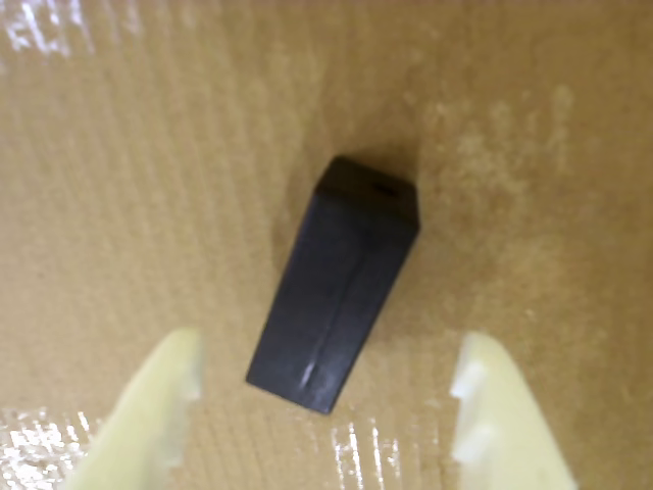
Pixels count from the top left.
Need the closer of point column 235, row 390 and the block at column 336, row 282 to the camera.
The block at column 336, row 282

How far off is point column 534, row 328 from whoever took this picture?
Approximately 141 millimetres

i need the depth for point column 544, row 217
Approximately 134 millimetres

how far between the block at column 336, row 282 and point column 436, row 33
Approximately 40 millimetres

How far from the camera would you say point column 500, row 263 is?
Approximately 137 millimetres

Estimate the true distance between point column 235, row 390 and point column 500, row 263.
Approximately 53 millimetres

